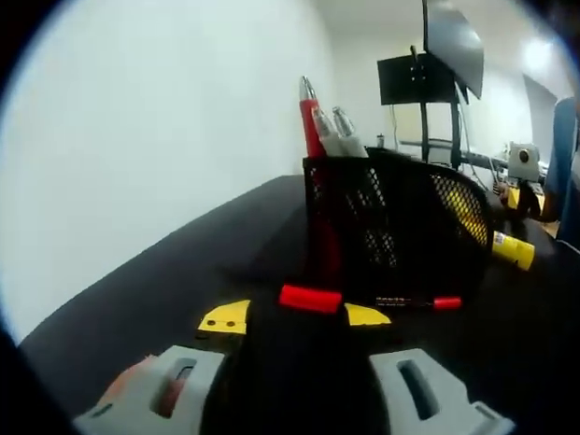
The estimated depth of the black table located at x=179, y=262 from the camera is 204 millimetres.
The camera is separated from the red pen located at x=310, y=122 by 103 millimetres.
From the lens, point x=232, y=201 is about 436 millimetres away.
The distance from the black table located at x=179, y=262 to the red pen located at x=310, y=122 is 205 millimetres.
The picture puts point x=395, y=260 at a depth of 114 millimetres.
Along the optical axis, point x=268, y=380 is offset behind point x=190, y=349 by 21 millimetres.
Measured from the camera, point x=281, y=170 is 692 millimetres away.
Point x=286, y=188 and point x=211, y=65 differ in depth, and the closer of them is point x=211, y=65.
